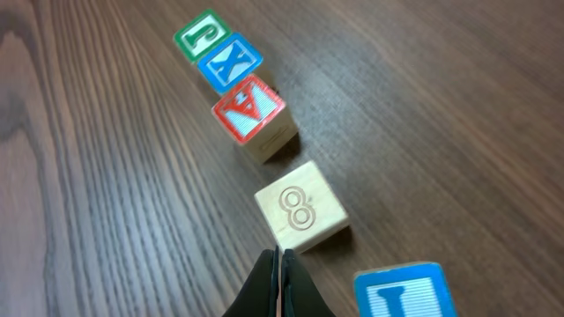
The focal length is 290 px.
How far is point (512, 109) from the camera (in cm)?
13.8
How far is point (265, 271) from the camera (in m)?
0.075
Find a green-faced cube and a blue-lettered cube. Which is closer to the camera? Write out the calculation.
Green-faced cube: at (206, 31), depth ~ 16.6 cm
Blue-lettered cube: at (402, 291), depth ~ 10.0 cm
Comparison: 10.0 < 16.6
Closer: blue-lettered cube
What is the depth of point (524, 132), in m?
0.134
